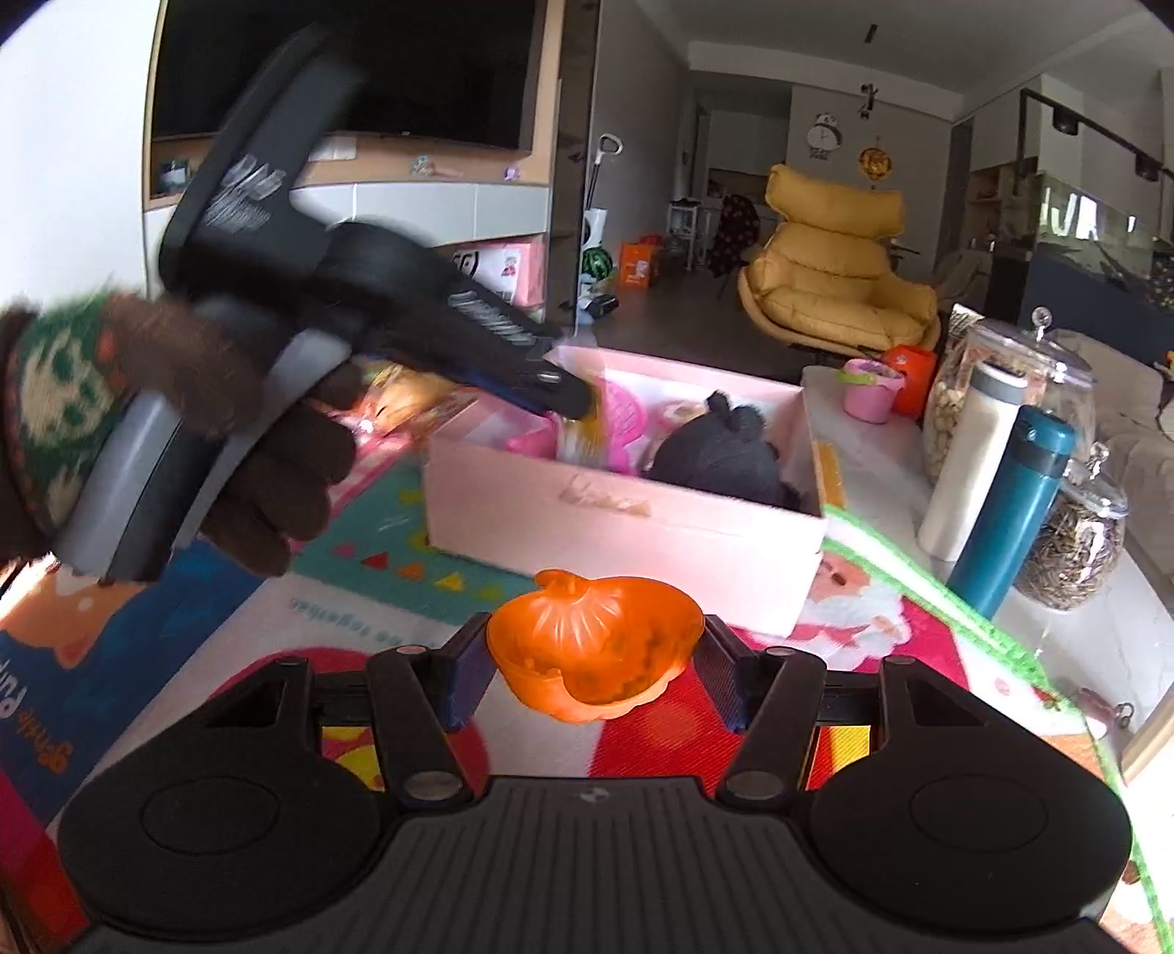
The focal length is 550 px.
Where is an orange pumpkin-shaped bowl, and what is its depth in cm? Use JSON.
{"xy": [595, 646], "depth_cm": 13.0}
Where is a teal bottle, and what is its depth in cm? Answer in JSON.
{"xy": [1013, 514], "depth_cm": 37.2}
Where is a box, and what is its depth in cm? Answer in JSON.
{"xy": [624, 536], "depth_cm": 25.3}
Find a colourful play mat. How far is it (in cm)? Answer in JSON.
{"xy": [367, 558], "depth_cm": 28.2}
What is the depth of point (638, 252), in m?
3.957
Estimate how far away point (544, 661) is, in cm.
12.5
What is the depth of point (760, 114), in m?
4.518
